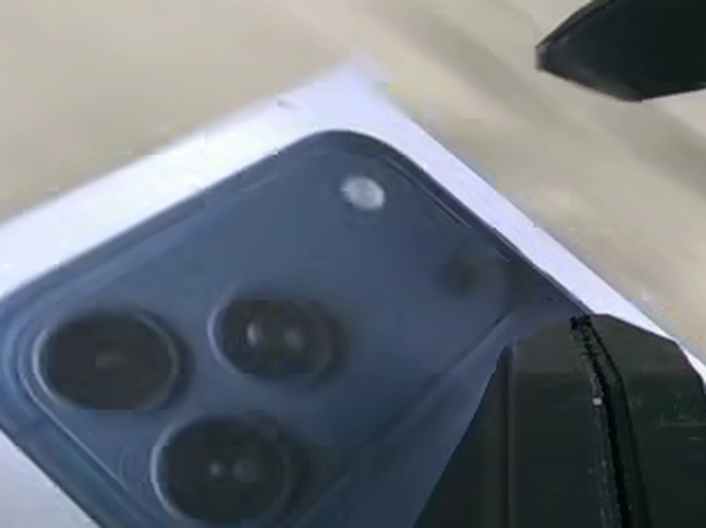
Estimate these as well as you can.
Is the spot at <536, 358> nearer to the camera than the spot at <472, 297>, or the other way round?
the spot at <536, 358>
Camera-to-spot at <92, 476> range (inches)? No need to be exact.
4 inches
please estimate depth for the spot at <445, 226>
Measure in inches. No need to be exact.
6 inches
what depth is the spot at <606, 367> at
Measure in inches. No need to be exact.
3 inches
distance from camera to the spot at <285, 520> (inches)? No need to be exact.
4 inches
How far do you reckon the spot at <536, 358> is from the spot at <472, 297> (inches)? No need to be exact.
3 inches
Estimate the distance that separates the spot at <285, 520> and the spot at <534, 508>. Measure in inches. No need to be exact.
2 inches
